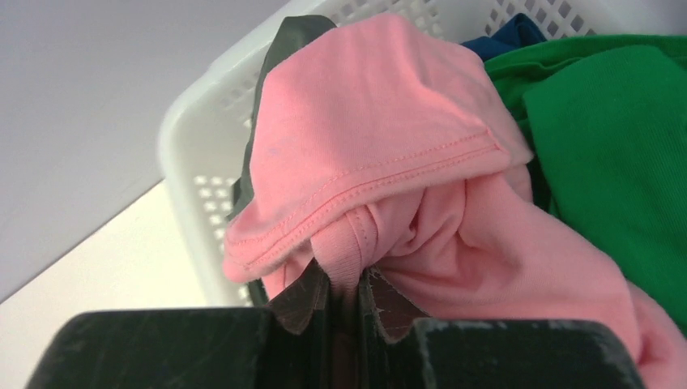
- Is the separation between pixel <399, 215> and the camera under 22 cm?
- Yes.
- Need depth of pixel <641, 82> from the camera. In cm, please.
- 14.0 cm.
- distance from camera to pixel <292, 286> in cm?
- 9.9 cm.
- Could you work out the distance between pixel <13, 194> and pixel <399, 215> in cm?
- 33.9 cm.
- Of pixel <241, 100> and pixel <475, 253>, which has the smaller depth?
- Pixel <475, 253>.
- Order pixel <13, 194> and pixel <614, 40> by distance to the camera: which is closest?
- Pixel <614, 40>.
